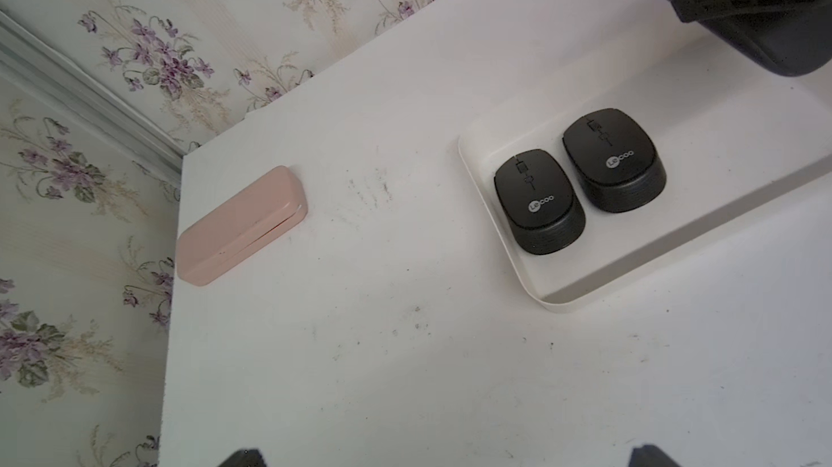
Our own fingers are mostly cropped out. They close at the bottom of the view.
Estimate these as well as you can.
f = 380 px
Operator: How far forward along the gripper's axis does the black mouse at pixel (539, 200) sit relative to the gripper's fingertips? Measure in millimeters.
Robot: 228
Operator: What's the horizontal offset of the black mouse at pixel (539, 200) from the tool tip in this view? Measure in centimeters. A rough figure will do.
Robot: right by 7
